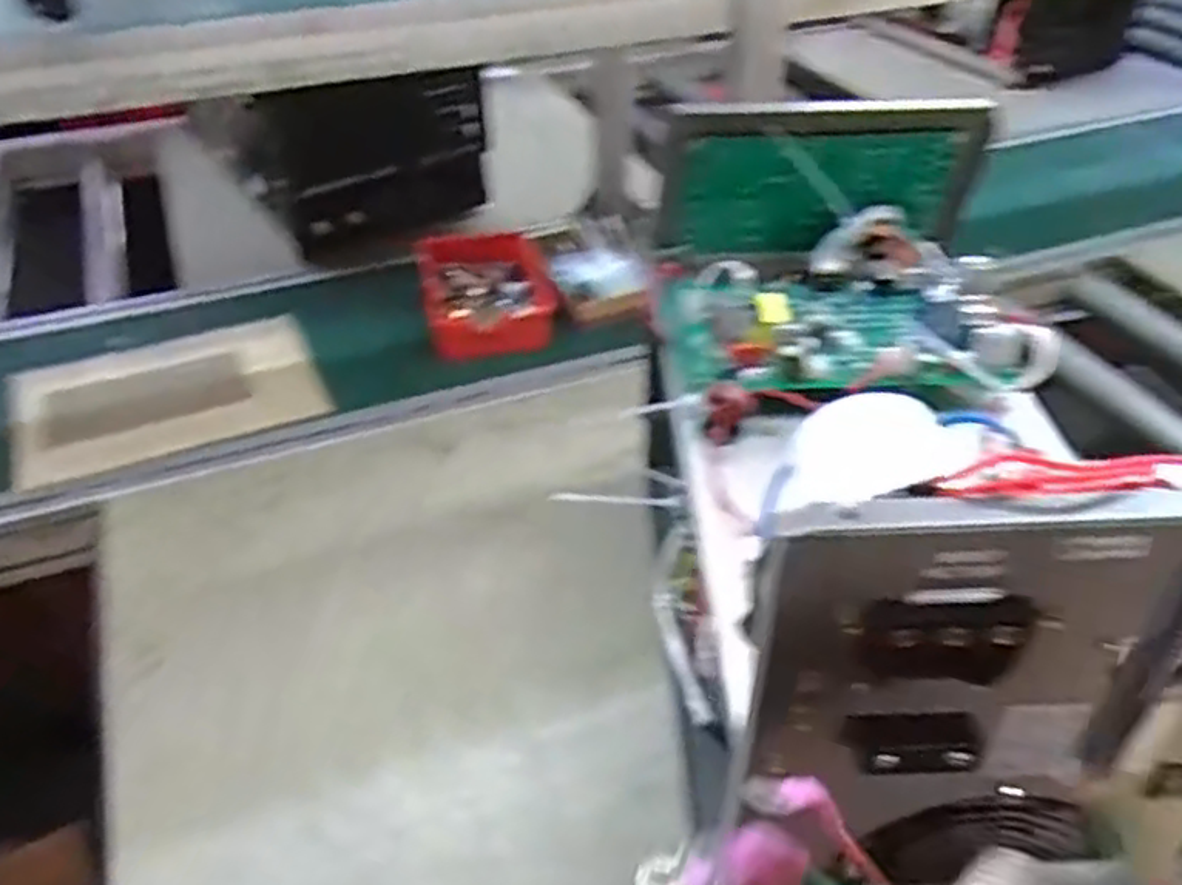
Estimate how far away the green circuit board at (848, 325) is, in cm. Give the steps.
Opposite edges: (664, 322), (1030, 322)
True size ≈ 24.4 cm
Apparent size = 1030 - 664 = 366 px
Focal length ≈ 970 px
Distance from the camera = focal length × true size / apparent size = 970 × 24.4 / 366 = 64.7 cm
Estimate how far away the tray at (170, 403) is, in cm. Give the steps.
Opposite edges: (10, 436), (316, 364)
True size ≈ 33.1 cm
Apparent size = √((316 - 10)² + (436 - 364)²) = 314 px
Distance from the camera = focal length × true size / apparent size = 970 × 33.1 / 314 = 102.3 cm
